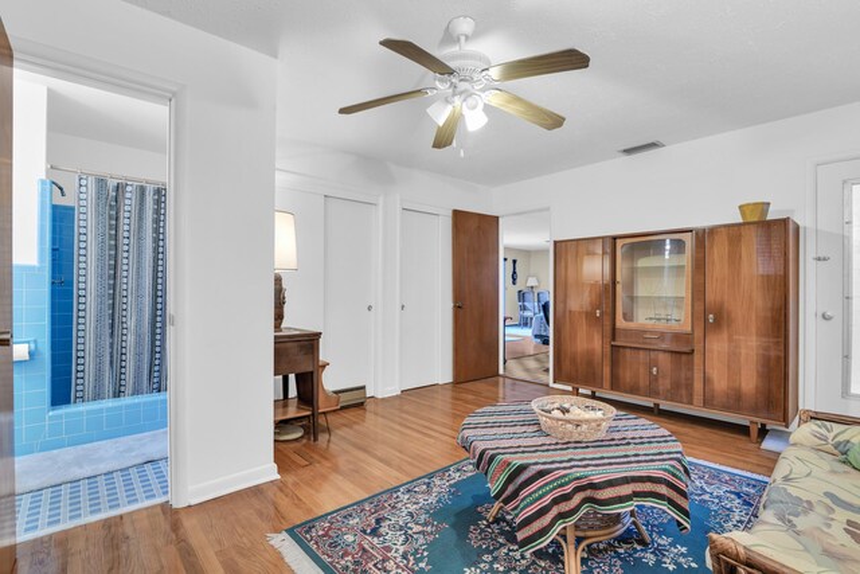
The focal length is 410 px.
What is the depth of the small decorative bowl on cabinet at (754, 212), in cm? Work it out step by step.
Endpoints: (738, 209), (770, 206)
Real span ≈ 23.6 cm
Span in the image = √((770 − 738)² + (209 − 206)²) = 32 px
Depth = focal length × real span ÷ span in the image = 410 × 23.6 ÷ 32 = 302.4 cm
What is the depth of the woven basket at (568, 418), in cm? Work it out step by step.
Endpoints: (533, 410), (616, 410)
Real span ≈ 34.0 cm
Span in the image = 616 − 533 = 83 px
Depth = focal length × real span ÷ span in the image = 410 × 34.0 ÷ 83 = 168.0 cm
